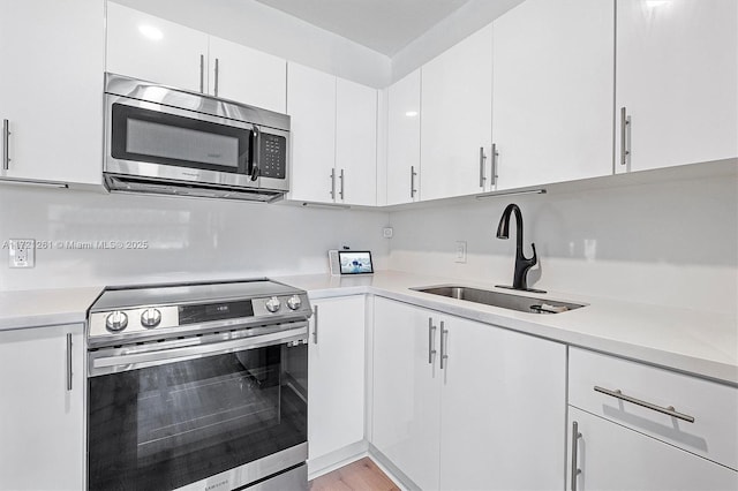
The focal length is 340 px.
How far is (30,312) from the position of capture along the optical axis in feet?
3.57

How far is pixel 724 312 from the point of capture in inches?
45.6

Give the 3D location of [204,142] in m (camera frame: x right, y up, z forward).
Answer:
(-0.75, 0.47, 1.55)

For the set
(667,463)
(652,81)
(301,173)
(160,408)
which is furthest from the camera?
(301,173)

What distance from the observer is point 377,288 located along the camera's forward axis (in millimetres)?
1747

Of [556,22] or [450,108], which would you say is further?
[450,108]

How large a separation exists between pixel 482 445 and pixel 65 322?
1.47m

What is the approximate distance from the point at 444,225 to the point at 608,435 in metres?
1.48

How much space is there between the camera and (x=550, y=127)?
1307 mm

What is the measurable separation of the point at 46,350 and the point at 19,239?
0.76 m

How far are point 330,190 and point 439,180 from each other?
0.63 metres

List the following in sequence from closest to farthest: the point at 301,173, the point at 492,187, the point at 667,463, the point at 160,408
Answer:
the point at 667,463 → the point at 160,408 → the point at 492,187 → the point at 301,173

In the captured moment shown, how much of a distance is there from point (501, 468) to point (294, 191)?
153 centimetres

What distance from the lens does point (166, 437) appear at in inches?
49.8

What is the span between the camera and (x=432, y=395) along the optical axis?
4.68 feet

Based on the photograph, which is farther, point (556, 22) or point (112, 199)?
point (112, 199)

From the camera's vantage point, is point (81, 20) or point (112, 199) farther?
point (112, 199)

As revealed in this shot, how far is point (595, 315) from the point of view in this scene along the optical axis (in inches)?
44.9

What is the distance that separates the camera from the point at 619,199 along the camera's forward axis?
142 cm

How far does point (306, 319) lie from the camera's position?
5.10ft

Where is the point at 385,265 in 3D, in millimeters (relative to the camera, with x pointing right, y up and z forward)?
(132, -159, 2682)

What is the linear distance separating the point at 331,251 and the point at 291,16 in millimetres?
1553

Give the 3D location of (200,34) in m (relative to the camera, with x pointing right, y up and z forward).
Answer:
(-0.78, 0.98, 1.58)
